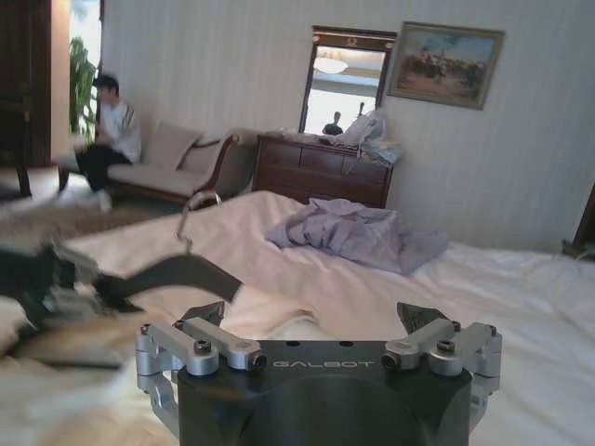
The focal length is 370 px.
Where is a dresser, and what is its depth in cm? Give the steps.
Pixel: (294, 169)
Edges: (257, 164), (389, 185)
Size in pixels = sqrt((389 - 257)**2 + (185 - 164)**2) = 134 px
True size ~ 111.7 cm
Depth = focal length * true size / size in pixels = 370 * 111.7 / 134 = 308.4 cm
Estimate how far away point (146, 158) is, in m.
3.580
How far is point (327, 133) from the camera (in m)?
3.349
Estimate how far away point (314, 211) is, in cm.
114.1
